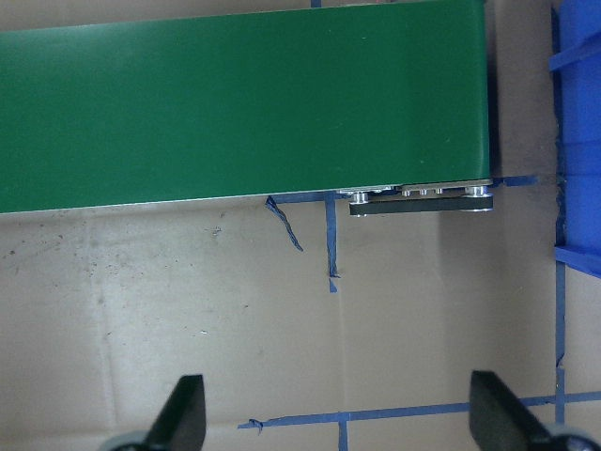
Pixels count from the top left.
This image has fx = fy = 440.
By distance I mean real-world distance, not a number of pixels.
The point at column 282, row 148 and the point at column 125, row 197 are 14.1 centimetres apart.
The estimated depth of the point at column 207, row 225 from the camera is 45.2 centimetres.
The point at column 41, row 184 lies at roughly 37.4 centimetres from the camera.
When the point at column 125, row 197 and the point at column 98, row 418 are compared by distance to the camera, the closer is the point at column 125, row 197.
In camera coordinates, the point at column 282, row 148 has a depth of 37.5 centimetres.
